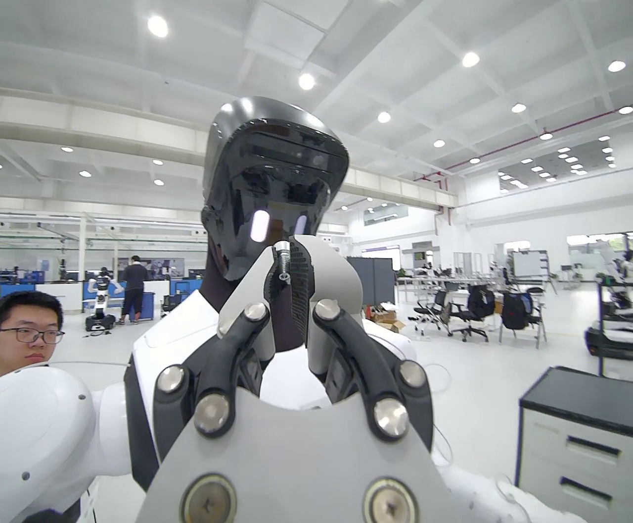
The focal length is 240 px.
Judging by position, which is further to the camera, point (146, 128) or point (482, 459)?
point (146, 128)

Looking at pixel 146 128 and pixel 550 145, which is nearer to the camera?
pixel 146 128

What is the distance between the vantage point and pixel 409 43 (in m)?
3.182

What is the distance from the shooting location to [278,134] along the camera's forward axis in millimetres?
228

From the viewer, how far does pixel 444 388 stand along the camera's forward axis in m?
2.468

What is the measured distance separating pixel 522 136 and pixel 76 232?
11.426 meters

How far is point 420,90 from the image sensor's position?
3.966m

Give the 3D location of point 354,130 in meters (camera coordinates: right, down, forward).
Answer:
(1.037, -2.614, 5.019)

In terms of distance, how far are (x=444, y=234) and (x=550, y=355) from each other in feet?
14.598

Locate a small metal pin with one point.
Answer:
(281, 253)

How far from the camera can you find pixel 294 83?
12.783 ft

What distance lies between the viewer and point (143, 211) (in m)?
6.397

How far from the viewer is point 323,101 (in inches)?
163.19

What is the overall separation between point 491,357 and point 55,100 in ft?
25.039

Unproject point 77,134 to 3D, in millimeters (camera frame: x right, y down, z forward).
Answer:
(-3691, -1910, 3622)

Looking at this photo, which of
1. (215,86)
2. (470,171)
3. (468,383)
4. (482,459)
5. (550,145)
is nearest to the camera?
(482,459)

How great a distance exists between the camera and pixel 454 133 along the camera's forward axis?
5.022m

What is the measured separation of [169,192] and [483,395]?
7.745m
